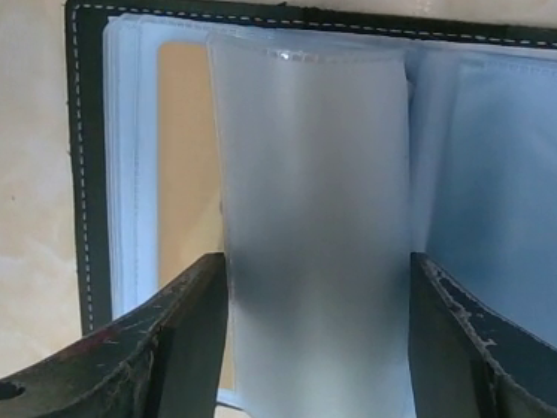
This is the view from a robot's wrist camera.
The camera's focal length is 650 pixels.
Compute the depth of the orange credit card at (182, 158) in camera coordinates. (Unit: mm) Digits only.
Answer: 152
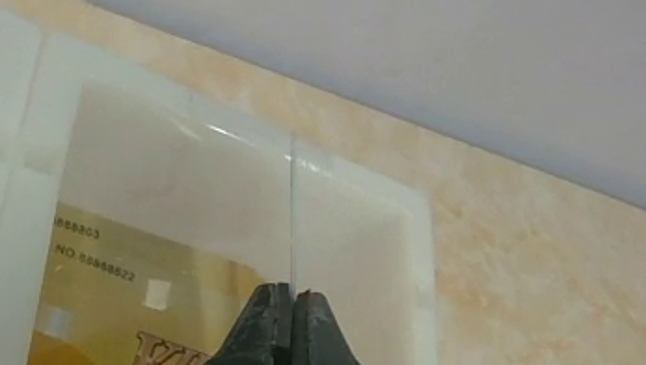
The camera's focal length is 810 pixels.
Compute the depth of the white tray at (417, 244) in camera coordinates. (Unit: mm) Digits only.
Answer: 232
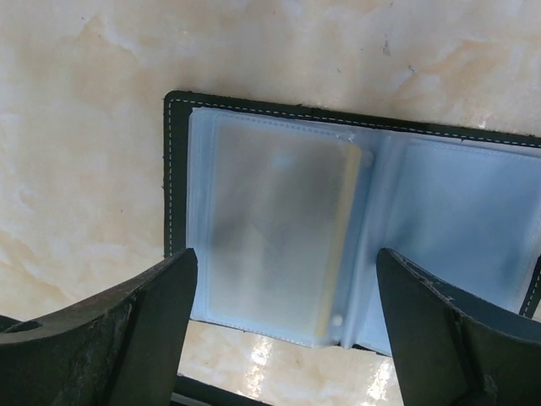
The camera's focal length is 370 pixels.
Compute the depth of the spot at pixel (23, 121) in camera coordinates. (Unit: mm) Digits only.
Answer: 168
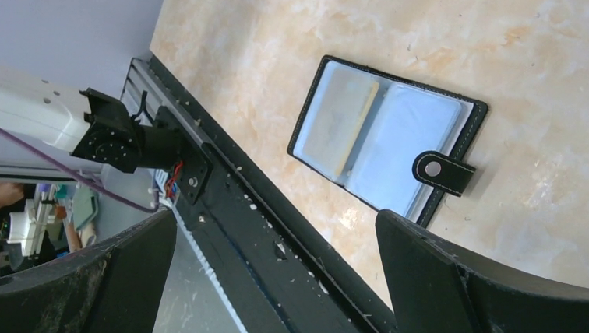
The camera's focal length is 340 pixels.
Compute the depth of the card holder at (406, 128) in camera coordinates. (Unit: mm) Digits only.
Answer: 256
